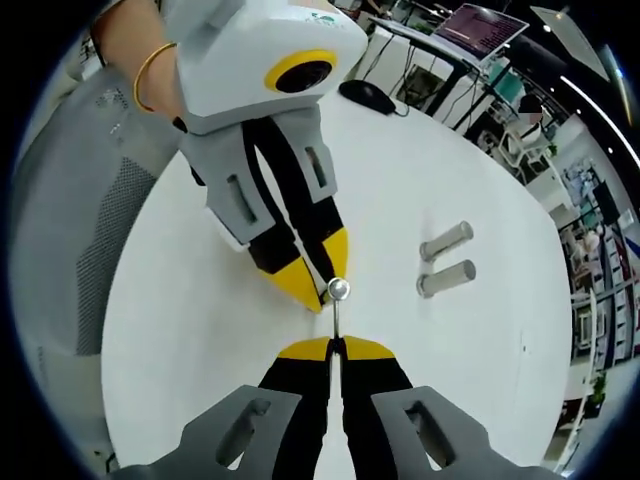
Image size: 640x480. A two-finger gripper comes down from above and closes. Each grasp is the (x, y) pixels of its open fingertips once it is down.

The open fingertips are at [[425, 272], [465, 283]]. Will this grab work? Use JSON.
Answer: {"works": true}

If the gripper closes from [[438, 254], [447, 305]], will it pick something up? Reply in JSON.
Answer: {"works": true}

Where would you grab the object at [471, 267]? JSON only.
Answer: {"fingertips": [[443, 261], [446, 297]]}

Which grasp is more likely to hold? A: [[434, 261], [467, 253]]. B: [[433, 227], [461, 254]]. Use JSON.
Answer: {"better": "B", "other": "blocked"}

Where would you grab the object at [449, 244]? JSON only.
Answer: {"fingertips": [[434, 236], [460, 247]]}

